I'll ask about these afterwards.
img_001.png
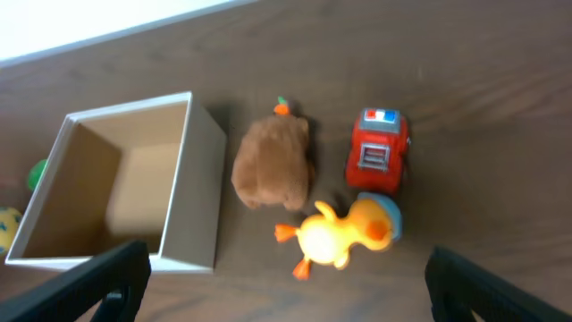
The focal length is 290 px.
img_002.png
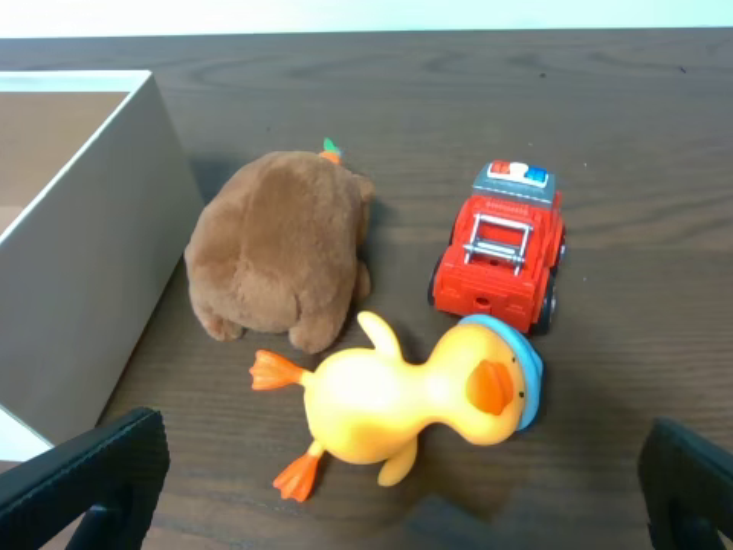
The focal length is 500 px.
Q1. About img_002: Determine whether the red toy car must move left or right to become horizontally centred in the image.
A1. Left.

